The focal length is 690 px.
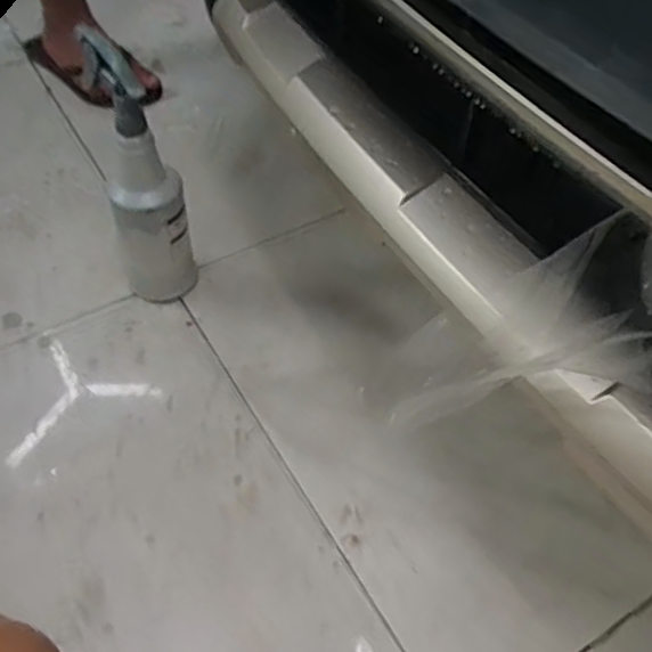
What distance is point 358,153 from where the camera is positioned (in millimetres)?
587

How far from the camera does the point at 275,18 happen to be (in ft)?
2.274

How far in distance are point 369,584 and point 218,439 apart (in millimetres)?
224

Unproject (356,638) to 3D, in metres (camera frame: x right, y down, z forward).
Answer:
(0.028, 0.291, 0.644)

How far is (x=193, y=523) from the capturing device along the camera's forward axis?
0.703 metres

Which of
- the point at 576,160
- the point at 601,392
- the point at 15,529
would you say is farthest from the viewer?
the point at 15,529

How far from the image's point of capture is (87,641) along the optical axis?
2.011ft

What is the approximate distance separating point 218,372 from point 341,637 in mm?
321

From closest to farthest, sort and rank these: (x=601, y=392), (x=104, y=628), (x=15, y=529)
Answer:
(x=601, y=392)
(x=104, y=628)
(x=15, y=529)

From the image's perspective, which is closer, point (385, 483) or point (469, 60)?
point (469, 60)

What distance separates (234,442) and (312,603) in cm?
19.4

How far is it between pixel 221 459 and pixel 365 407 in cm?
16.7

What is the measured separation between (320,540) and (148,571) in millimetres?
171

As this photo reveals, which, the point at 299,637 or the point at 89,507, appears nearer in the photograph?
the point at 299,637

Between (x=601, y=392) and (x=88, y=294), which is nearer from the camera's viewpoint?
(x=601, y=392)

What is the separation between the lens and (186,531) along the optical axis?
2.289 feet

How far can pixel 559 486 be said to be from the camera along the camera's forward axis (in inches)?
28.13

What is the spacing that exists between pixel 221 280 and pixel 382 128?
38.6 cm

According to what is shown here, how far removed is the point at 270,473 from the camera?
2.435 ft

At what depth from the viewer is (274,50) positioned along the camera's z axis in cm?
68.2

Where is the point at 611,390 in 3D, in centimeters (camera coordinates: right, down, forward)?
(18.2, 4.1, 44.1)

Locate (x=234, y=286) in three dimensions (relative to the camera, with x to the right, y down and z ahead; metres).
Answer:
(-0.121, -0.052, 0.909)

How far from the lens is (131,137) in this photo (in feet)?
2.291
